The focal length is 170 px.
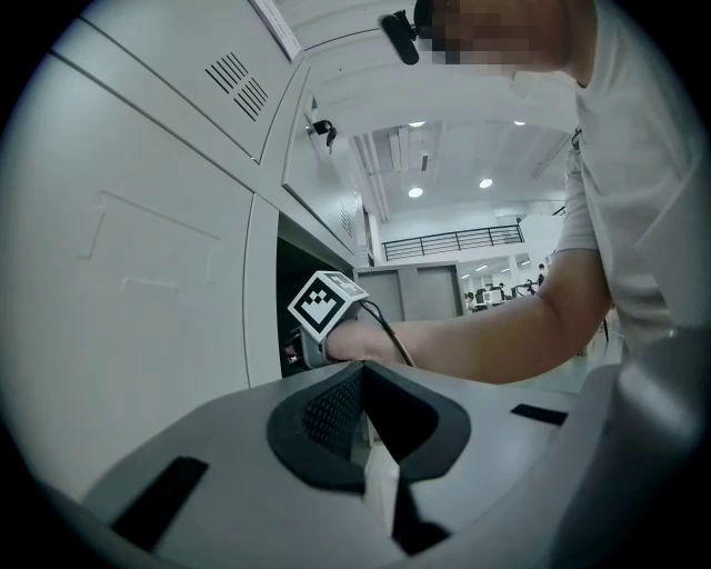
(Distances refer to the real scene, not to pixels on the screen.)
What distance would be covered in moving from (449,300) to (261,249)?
0.391 metres

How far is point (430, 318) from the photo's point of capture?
1.175 ft

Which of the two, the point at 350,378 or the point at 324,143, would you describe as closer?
the point at 350,378

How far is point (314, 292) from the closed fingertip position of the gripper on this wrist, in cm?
11.7

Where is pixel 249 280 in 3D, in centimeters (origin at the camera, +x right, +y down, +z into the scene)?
(-7.4, 0.1, 10.4)

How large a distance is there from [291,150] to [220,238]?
15.0 centimetres

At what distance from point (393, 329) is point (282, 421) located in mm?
162

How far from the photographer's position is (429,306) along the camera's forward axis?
0.363 meters

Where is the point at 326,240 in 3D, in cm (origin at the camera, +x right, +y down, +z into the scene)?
(-4.5, -5.7, 23.9)

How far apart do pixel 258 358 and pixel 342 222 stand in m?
0.288

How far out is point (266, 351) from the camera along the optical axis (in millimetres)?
108

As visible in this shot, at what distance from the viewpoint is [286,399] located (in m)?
0.059

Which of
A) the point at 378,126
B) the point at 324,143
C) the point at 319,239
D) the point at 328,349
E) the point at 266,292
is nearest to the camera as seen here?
the point at 266,292

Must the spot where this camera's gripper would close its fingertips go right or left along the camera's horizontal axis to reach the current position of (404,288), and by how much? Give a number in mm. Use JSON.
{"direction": "right", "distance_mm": 99}

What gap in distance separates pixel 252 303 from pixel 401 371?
0.105 metres

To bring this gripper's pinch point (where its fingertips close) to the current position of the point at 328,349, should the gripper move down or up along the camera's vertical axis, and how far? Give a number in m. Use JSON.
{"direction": "down", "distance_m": 0.030}

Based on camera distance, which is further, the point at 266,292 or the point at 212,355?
the point at 266,292

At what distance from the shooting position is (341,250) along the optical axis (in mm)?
305

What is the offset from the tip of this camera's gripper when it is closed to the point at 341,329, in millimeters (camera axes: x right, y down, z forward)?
(-26, 6, 85)

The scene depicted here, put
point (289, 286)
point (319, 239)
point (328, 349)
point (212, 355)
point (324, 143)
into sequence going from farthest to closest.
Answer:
point (289, 286)
point (324, 143)
point (319, 239)
point (328, 349)
point (212, 355)

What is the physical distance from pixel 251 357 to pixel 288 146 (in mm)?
219

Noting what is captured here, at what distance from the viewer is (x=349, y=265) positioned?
34.7 centimetres

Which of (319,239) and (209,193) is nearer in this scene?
(209,193)

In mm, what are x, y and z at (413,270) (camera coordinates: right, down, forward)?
(130, -21, 373)

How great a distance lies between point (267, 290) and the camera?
119 millimetres

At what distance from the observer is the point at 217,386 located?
67 millimetres

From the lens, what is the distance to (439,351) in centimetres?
16.7
